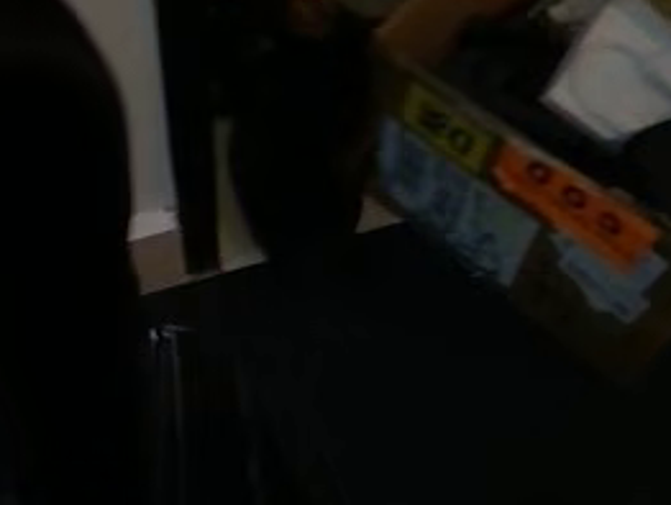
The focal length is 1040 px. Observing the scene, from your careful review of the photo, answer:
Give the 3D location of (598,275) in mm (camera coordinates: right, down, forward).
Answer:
(170, 14, 726)

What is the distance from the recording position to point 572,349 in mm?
805

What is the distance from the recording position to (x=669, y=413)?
0.786 m

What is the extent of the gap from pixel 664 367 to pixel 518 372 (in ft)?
0.341

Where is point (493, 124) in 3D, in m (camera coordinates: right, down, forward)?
(0.101, -0.085, 0.707)

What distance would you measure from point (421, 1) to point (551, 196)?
174mm

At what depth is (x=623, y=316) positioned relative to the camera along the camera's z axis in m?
0.735

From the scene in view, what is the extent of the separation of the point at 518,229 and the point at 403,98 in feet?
0.401

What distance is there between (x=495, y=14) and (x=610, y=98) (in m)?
0.165

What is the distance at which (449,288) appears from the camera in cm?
83.7

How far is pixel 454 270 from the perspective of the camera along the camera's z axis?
0.846 meters

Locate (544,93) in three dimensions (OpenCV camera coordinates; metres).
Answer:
(0.139, -0.110, 0.740)

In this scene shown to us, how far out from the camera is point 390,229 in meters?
0.866

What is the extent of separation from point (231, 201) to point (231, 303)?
0.089 meters

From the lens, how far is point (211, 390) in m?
0.081

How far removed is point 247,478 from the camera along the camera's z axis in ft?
0.237

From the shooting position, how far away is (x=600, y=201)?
2.226ft
